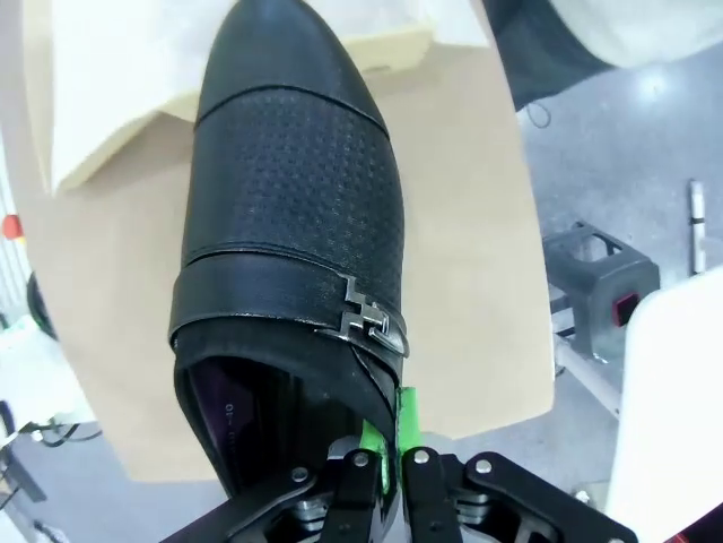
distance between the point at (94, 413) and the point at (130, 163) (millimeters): 343
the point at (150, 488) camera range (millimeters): 1668
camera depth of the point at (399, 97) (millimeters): 364
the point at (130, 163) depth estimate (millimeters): 378
